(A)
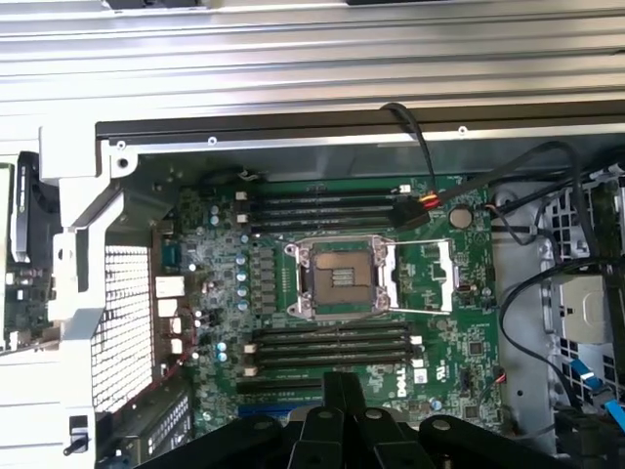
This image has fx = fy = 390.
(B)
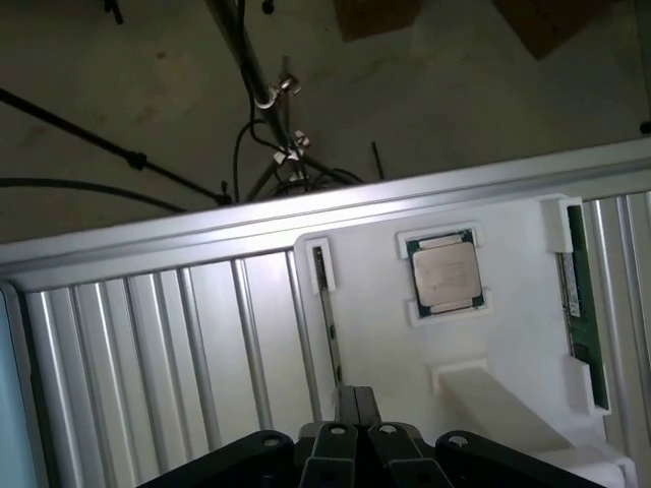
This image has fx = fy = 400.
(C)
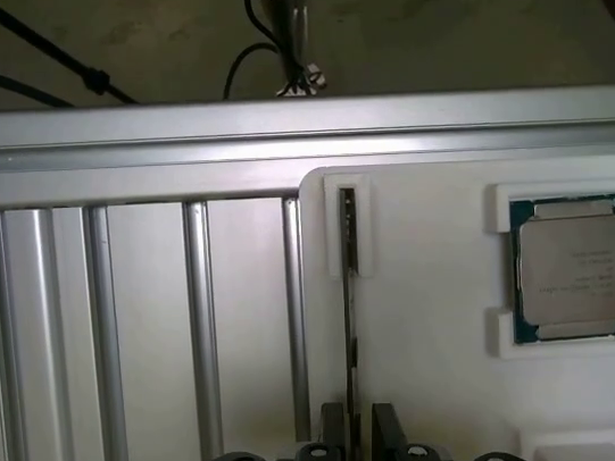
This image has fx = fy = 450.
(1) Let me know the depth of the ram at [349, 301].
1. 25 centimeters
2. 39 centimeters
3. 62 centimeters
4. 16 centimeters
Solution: 4
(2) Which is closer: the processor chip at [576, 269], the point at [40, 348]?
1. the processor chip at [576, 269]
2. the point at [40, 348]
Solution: 1
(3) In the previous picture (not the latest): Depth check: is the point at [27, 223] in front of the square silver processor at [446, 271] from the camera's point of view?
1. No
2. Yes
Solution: 1
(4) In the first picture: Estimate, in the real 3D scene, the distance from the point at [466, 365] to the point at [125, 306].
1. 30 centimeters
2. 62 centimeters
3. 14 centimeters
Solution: 1
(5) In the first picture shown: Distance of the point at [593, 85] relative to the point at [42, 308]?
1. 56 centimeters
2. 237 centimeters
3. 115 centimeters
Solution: 1
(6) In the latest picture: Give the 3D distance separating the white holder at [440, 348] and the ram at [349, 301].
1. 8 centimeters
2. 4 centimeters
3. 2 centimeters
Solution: 2
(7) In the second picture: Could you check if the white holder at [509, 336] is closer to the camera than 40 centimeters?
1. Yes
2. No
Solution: 1
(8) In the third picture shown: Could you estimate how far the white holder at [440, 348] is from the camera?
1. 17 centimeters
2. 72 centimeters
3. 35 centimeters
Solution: 1
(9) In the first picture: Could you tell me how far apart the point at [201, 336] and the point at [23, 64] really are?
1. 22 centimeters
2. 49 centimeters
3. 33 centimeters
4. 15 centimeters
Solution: 3
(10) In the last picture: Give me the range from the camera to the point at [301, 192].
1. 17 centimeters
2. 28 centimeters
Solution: 1
